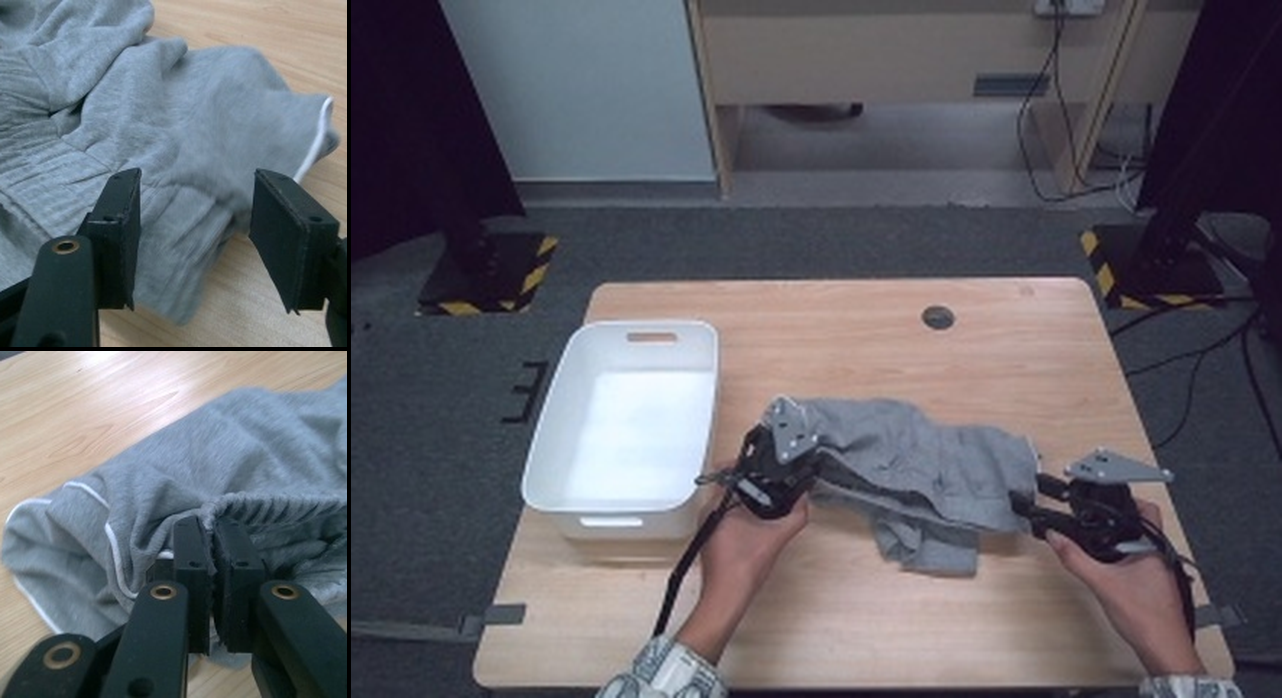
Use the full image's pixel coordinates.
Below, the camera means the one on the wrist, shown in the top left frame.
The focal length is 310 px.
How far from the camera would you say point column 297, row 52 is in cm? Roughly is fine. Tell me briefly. The depth of point column 297, row 52 is 24 cm.
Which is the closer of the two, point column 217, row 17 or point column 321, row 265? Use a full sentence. When point column 217, row 17 and point column 321, row 265 are compared by distance to the camera, the closer is point column 321, row 265.
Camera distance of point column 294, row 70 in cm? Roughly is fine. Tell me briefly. The depth at point column 294, row 70 is 23 cm.
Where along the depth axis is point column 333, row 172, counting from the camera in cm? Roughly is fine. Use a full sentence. From where the picture was taken, point column 333, row 172 is about 18 cm away.
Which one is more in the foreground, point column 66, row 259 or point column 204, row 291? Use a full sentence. From the camera's viewpoint, the closer of point column 66, row 259 and point column 204, row 291 is point column 66, row 259.
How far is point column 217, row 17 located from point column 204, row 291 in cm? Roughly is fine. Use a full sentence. Measured point to point, point column 217, row 17 and point column 204, row 291 are 23 cm apart.
